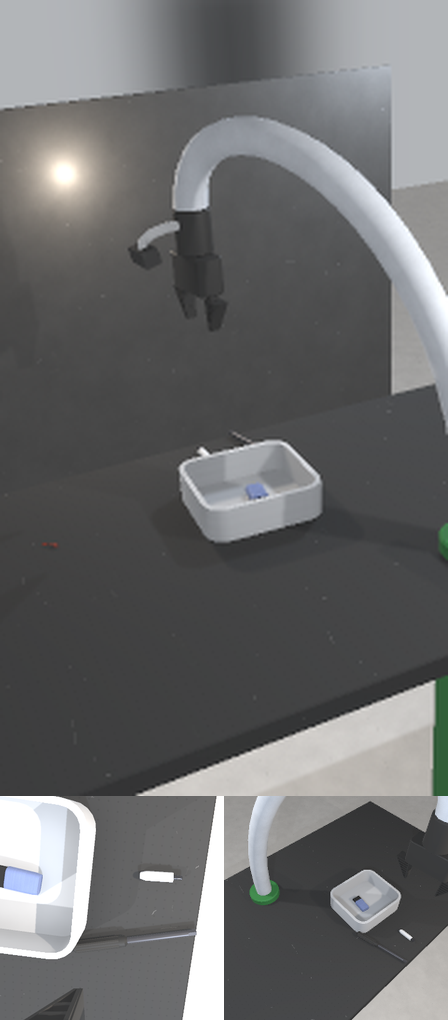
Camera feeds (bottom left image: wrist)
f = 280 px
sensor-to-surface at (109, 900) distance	34.3 cm
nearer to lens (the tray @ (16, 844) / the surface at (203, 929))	The tray @ (16, 844)
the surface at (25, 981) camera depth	38.9 cm
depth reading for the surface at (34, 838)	32.8 cm
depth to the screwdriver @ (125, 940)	34.2 cm
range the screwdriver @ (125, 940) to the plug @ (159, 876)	8.8 cm
